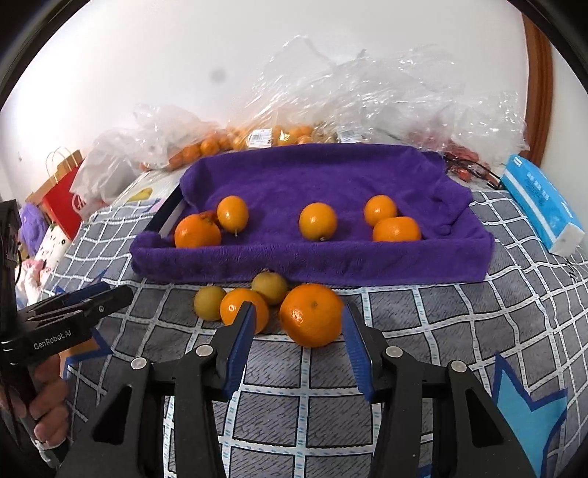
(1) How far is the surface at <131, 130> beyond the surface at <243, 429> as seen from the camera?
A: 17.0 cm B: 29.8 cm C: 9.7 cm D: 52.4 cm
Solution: A
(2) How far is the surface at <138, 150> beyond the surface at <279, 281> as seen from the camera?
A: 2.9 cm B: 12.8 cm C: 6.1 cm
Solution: B
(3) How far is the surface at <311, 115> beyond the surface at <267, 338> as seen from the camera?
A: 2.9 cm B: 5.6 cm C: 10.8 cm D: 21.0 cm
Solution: D
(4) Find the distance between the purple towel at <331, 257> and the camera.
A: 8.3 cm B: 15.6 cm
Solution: B
